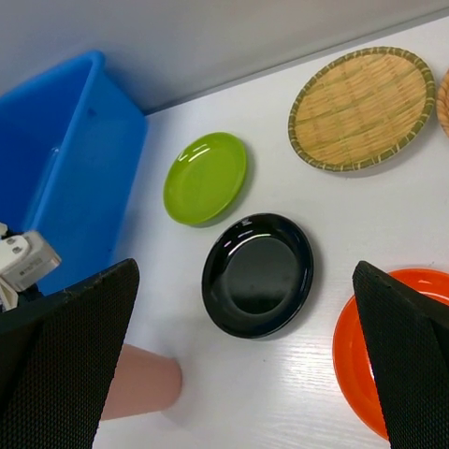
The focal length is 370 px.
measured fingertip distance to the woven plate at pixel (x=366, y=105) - 372 mm
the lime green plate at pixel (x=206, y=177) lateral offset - 75 mm to the left
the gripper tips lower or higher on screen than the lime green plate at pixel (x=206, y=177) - lower
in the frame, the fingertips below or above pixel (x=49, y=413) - above
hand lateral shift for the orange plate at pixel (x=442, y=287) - 172 mm to the right
